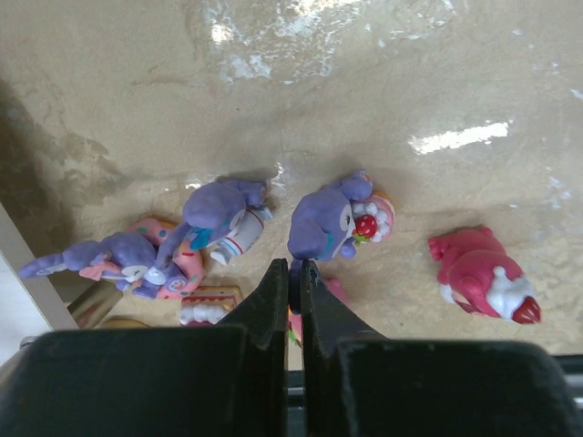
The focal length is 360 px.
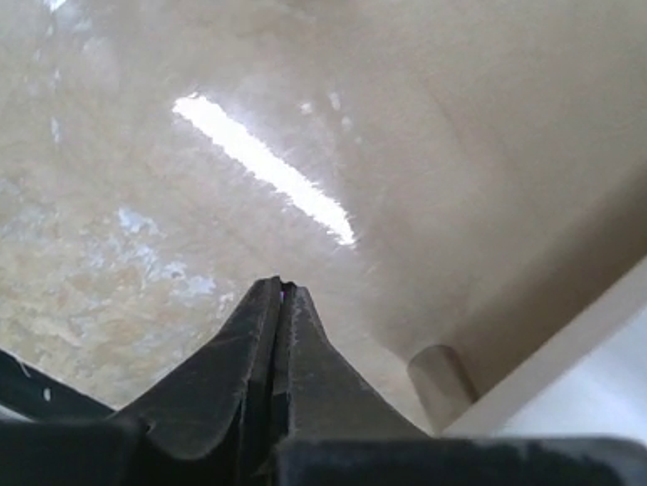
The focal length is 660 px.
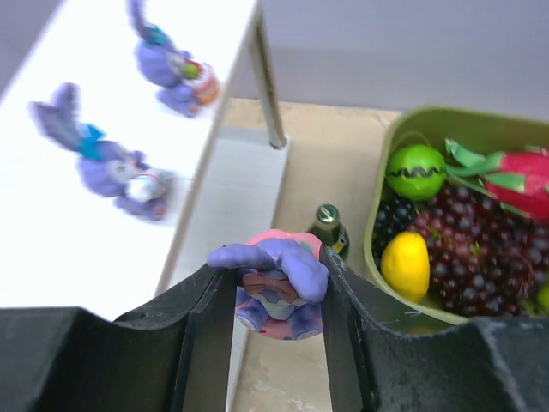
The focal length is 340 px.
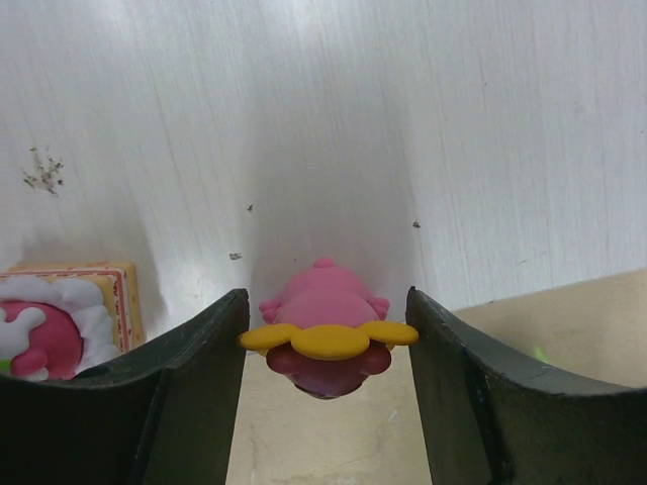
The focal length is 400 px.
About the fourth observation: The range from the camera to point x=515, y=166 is sixteen centimetres.
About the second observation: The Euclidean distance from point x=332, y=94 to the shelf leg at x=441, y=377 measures thirteen centimetres.
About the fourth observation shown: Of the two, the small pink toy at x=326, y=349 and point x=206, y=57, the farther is point x=206, y=57.
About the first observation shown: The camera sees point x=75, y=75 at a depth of twenty-one centimetres.
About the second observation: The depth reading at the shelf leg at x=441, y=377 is twenty-eight centimetres.
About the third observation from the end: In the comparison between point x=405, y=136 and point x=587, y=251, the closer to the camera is point x=405, y=136.
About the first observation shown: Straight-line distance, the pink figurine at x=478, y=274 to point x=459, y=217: five centimetres.
